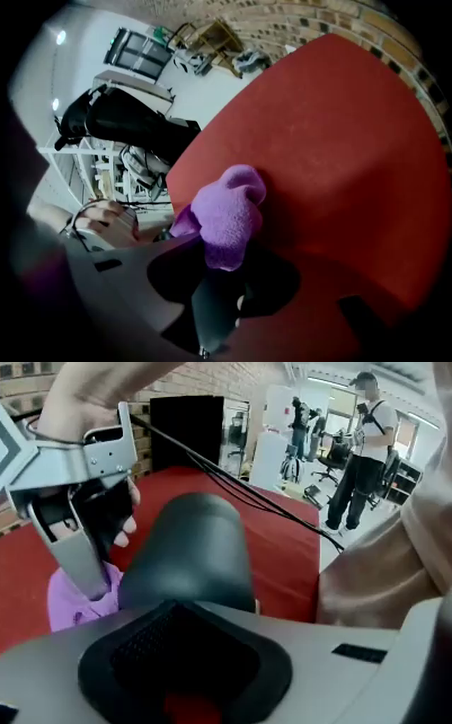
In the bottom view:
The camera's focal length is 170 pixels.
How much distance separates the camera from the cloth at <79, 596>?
Somewhere near 11.6 centimeters.
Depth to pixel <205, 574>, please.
Pixel <205, 574> sits about 11.1 centimeters away.
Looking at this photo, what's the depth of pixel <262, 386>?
Pixel <262, 386> sits about 201.6 centimeters away.
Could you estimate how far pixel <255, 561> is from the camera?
I'd say 33.6 centimeters.
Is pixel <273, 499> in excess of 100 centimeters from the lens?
No
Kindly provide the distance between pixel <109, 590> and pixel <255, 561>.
I'd say 25.9 centimeters.
